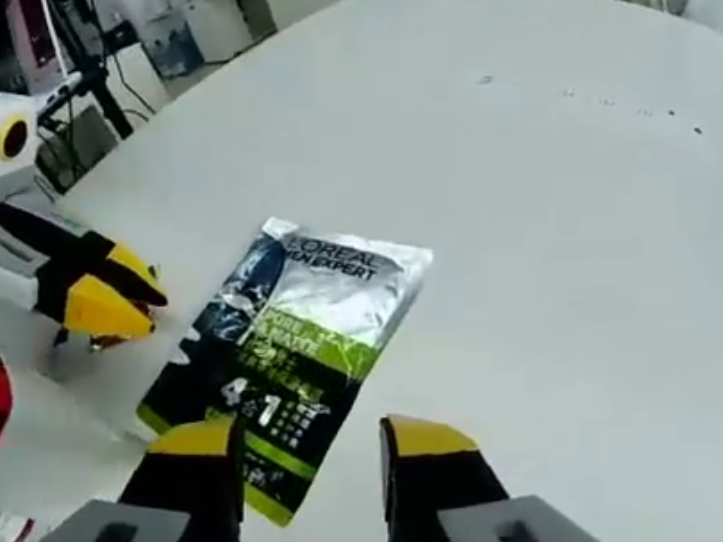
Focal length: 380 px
Input: Please report the distance between the lens and the spot at pixel column 575, row 220. Measure in centimetres. Digits only.
Output: 20.3
Input: is the camera less than 80 cm away from the spot at pixel column 163, row 148
Output: Yes.
Input: How much larger is the depth of the spot at pixel column 266, row 298 than that of the spot at pixel column 547, row 343, in centimetres? Digits only.
Output: 5.2
Input: Camera distance of the spot at pixel column 354, row 125, in centimetres? Digits only.
Output: 32.3
Input: What's the camera depth reading for the spot at pixel column 216, row 446, in centimetres? Digits only.
Output: 8.5
Input: What's the distance from my viewpoint to the spot at pixel column 131, row 243, in centimetres? Digits only.
Output: 29.0
Input: Distance of the spot at pixel column 131, row 243 relative to the spot at pixel column 354, row 125, in centimetres? Digits only.
Output: 22.8
